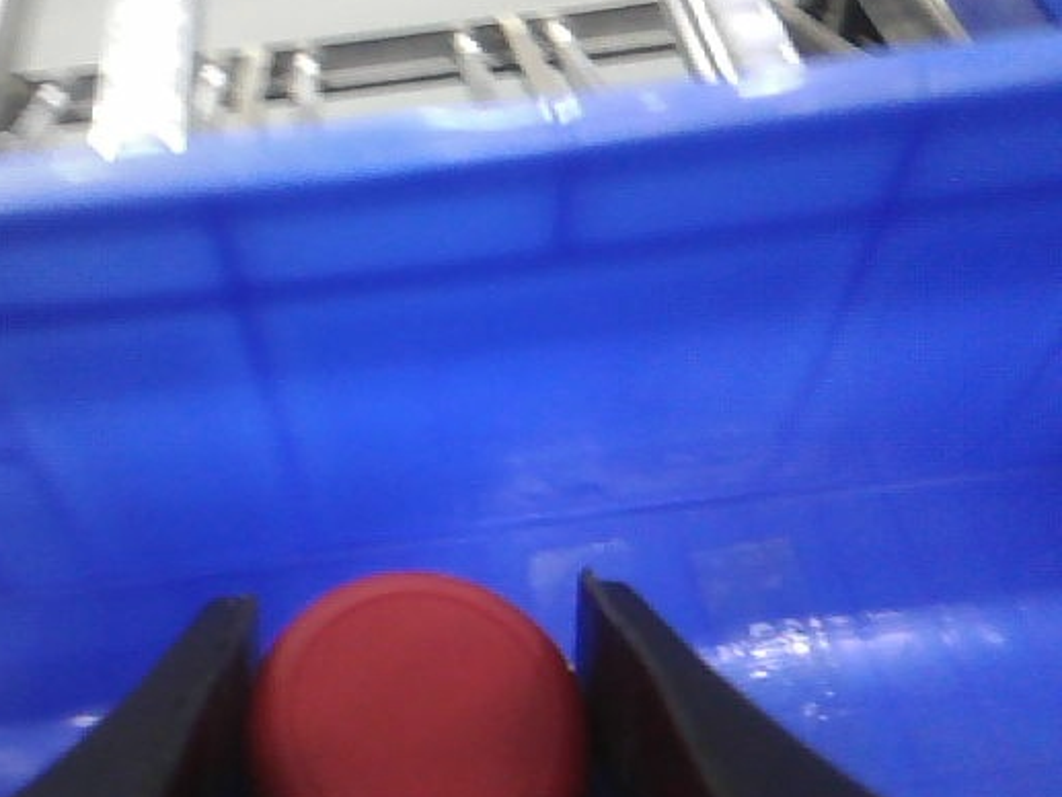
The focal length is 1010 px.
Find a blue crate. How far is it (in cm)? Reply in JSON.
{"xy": [713, 346], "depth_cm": 25.3}
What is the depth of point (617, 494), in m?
0.31
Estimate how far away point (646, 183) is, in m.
0.21
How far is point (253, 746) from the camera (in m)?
0.10
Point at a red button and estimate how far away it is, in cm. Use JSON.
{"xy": [420, 730], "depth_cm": 9.8}
